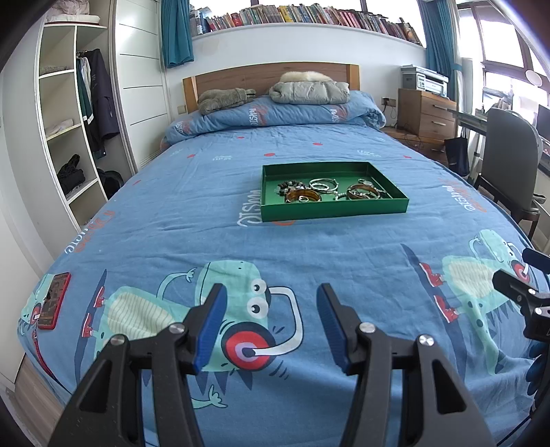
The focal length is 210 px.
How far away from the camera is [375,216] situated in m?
0.370

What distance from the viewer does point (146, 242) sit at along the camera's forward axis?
14.98 inches

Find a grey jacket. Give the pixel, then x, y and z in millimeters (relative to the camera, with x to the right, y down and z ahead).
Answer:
[309, 91], at (249, -928, 1161)

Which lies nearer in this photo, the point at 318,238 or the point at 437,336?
the point at 437,336

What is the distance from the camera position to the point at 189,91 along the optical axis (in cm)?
148.9

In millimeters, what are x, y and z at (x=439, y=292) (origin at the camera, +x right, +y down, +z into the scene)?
(242, 87, 226)

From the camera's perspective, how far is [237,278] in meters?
0.294

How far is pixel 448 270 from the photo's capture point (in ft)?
0.815

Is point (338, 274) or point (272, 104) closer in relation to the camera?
point (338, 274)

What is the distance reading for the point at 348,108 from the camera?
1208 millimetres

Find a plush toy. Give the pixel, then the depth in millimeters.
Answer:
[225, 98], 1208 millimeters

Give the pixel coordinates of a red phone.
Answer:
(54, 300)

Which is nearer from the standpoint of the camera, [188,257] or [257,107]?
[188,257]

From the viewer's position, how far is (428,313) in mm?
205

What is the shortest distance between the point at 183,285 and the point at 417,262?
364 millimetres

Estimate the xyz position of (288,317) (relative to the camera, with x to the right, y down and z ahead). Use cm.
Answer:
(2.0, 10.4, 24.2)

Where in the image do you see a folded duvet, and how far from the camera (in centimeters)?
[275,115], 123.5 centimeters

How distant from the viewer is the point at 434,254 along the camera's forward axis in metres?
0.279

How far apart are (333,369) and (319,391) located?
0.032 meters

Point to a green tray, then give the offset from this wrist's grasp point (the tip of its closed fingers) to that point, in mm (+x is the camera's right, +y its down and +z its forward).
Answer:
(330,210), offset (106, -74, 244)

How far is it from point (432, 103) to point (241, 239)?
200.4 centimetres

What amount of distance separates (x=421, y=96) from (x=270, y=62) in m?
1.332
